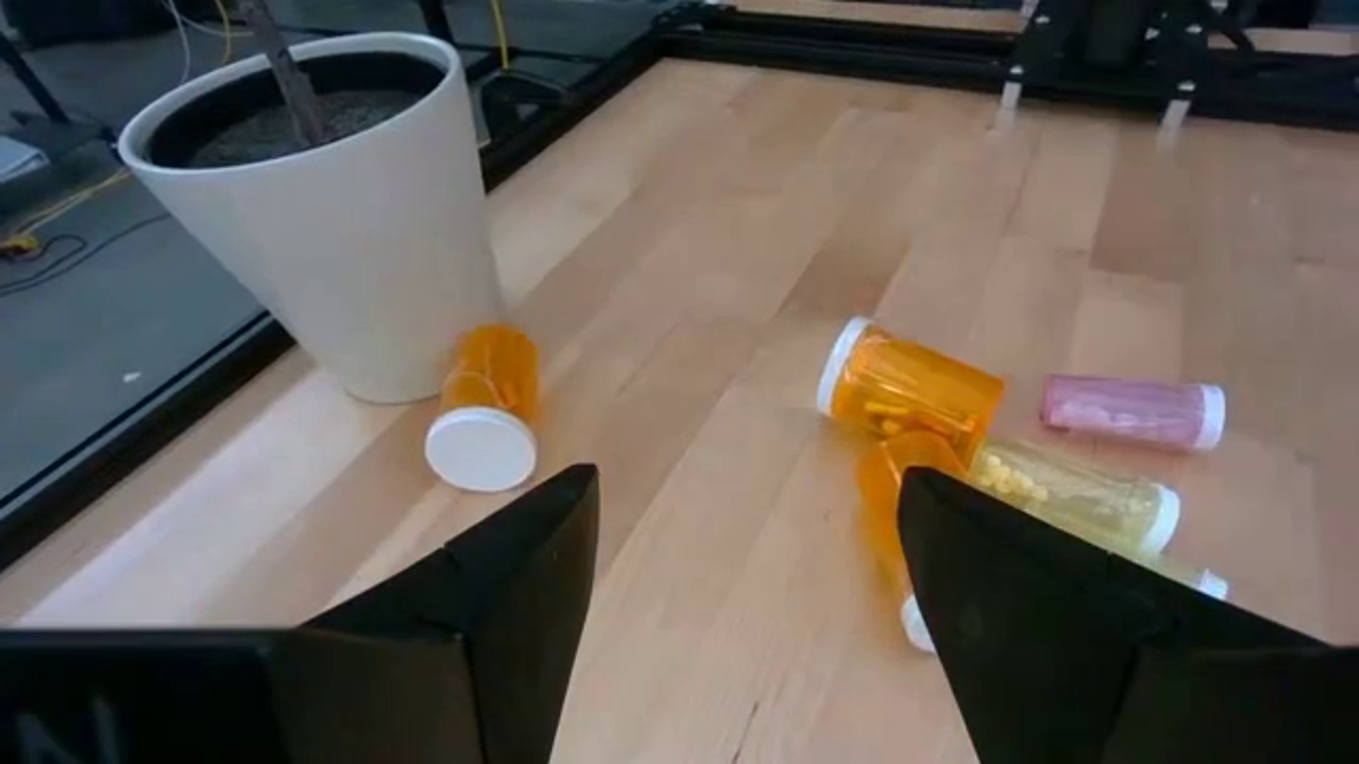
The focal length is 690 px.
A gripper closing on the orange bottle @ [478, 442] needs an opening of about 3.8 cm.
